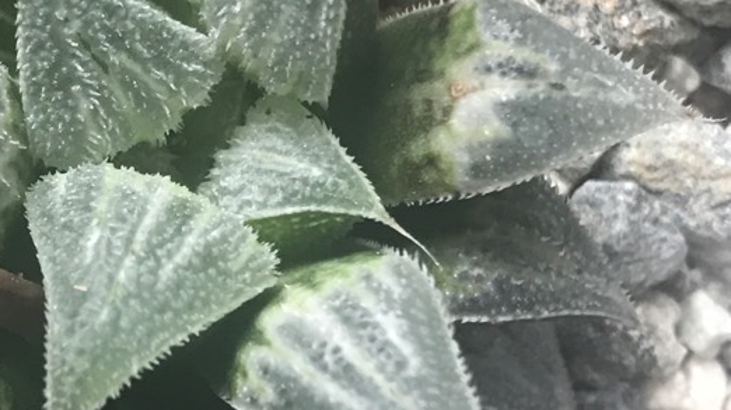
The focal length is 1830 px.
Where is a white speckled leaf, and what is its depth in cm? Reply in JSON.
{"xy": [488, 100], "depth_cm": 11.3}
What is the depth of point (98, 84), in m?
0.112
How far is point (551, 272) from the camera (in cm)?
11.7
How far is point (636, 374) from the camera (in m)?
0.136
